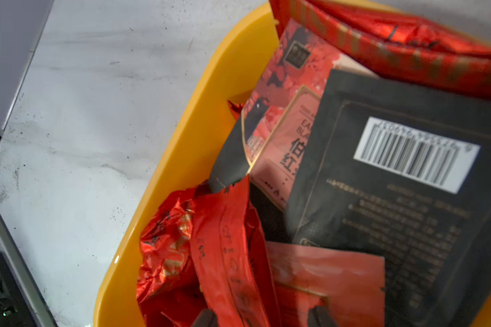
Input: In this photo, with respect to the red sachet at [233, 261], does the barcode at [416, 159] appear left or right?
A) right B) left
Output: A
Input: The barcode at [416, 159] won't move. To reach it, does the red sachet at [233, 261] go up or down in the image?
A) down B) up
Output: B
